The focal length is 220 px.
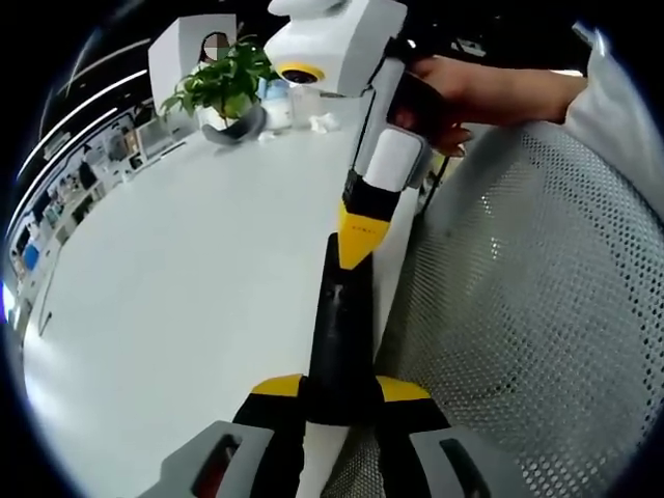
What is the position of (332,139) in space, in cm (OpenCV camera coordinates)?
(-2.3, -27.3, 41.2)

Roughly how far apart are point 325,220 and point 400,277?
0.096 m

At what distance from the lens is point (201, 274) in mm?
178

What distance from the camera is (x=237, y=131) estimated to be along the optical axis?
18.19 inches

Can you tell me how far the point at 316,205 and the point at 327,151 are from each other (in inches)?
7.14

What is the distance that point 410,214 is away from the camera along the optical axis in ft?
0.757

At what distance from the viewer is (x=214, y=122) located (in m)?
0.441

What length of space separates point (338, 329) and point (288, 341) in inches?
1.51

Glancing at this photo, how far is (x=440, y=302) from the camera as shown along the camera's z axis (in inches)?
5.81

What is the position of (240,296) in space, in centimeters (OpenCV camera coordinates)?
(-8.4, 2.4, 16.4)

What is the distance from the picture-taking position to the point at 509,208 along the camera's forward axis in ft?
0.356

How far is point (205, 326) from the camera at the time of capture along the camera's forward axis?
0.475 feet

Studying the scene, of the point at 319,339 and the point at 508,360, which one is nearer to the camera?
the point at 508,360

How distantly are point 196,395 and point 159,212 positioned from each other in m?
0.320

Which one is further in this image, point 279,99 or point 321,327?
point 279,99

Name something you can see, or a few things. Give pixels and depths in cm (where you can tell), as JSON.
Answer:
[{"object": "wide white table", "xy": [176, 280], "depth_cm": 17.4}, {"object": "green potted plant", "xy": [223, 91]}, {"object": "long black slab-shaped remote control", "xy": [339, 332], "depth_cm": 12.7}]

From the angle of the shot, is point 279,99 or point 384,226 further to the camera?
point 279,99

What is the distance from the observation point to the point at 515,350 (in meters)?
0.078
